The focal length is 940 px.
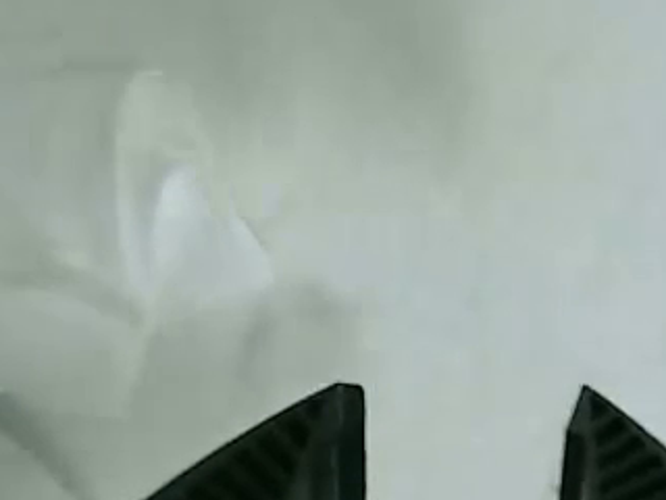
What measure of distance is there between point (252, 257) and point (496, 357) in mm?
47

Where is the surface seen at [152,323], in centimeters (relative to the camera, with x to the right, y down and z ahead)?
(-3.2, 1.3, 17.3)

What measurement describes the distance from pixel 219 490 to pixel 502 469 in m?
0.078

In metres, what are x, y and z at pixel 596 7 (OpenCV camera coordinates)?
(0.042, -0.038, 0.147)

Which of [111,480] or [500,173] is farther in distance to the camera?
[111,480]

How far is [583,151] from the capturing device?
15.4cm

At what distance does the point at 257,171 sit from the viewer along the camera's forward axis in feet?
0.532

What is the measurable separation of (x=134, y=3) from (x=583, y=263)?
8.6 centimetres

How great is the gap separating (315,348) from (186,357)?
24mm

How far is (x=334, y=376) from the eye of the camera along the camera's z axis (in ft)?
0.564

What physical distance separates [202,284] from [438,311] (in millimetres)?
42

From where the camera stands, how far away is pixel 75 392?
180 millimetres

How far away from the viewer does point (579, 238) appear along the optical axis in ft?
0.520

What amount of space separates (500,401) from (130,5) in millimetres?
93

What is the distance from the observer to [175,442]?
18.0cm

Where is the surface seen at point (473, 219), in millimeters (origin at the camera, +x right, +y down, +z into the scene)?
(24, -5, 160)

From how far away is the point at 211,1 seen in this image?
0.507 ft

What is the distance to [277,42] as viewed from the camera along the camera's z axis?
15.5 cm

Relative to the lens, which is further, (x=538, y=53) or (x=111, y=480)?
(x=111, y=480)

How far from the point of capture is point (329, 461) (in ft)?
0.408
